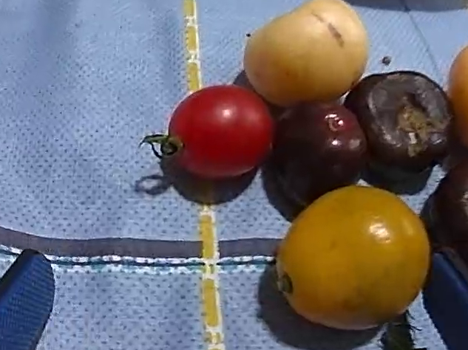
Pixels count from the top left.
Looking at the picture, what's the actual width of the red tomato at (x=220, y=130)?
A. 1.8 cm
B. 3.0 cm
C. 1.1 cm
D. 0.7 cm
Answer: B.
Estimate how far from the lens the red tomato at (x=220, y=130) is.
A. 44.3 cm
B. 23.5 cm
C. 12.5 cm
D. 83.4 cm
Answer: C.
